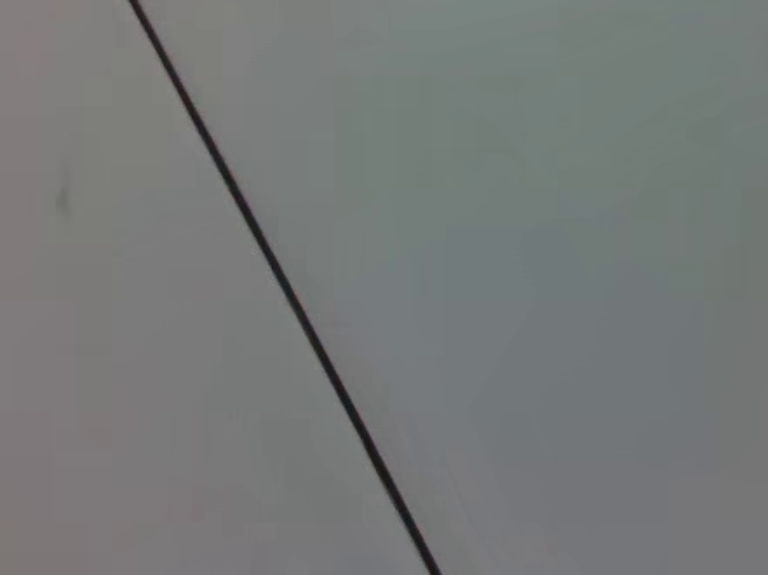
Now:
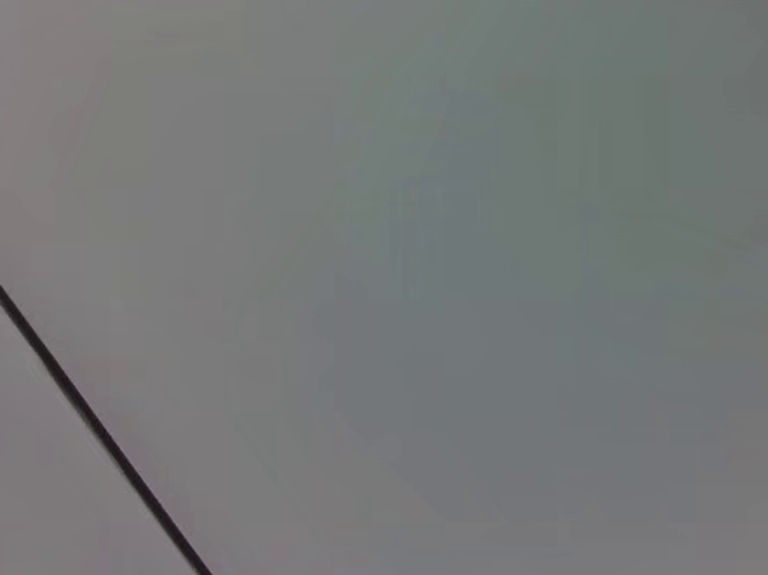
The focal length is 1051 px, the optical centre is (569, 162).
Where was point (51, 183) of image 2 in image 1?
[388, 286]
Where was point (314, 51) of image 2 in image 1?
[621, 184]
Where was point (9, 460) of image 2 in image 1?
[331, 536]
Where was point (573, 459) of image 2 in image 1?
out of view
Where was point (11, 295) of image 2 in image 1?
[347, 383]
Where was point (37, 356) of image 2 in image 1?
[363, 441]
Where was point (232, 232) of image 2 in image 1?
[537, 347]
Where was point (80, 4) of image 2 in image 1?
[425, 128]
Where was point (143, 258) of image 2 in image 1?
[459, 362]
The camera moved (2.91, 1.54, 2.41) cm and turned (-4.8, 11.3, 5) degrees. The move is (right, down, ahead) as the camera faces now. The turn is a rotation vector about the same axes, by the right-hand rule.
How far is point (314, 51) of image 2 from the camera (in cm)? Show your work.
Match in image 1: (621, 184)
Lens distortion: small
With the camera's turn undone = (621, 184) rotated by (4.8, -11.3, -5) degrees = (410, 100)
Parallax in x = 410 - 314 = 96 px
Pixels from centre = 410 - 569 = -159 px
Depth = (focal length * move right - pixels from centre * move ahead) / parallax = (1051 * 2.91 - (-159) * 2.41) / 96 = (3058.41 - (-383.19)) / 96 = 3441.6 / 96 = 35.9 cm
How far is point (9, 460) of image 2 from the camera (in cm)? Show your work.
Match in image 1: (331, 536)
Lens distortion: small
With the camera's turn undone = (331, 536) rotated by (4.8, -11.3, -5) degrees = (142, 489)
Parallax in x = 142 - 9 = 133 px
Pixels from centre = 142 - 569 = -427 px
Depth = (focal length * move right - pixels from centre * move ahead) / parallax = (1051 * 2.91 - (-427) * 2.41) / 133 = (3058.41 - (-1029.07)) / 133 = 4087.48 / 133 = 30.7 cm
